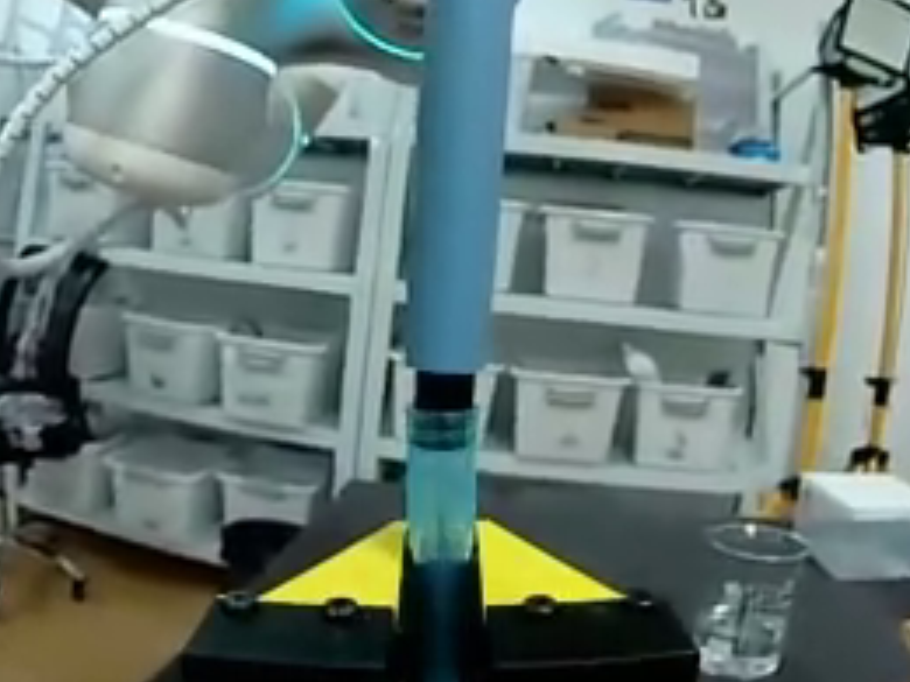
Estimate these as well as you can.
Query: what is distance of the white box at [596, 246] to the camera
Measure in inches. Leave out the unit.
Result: 73.6
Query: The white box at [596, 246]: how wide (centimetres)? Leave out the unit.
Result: 24.6
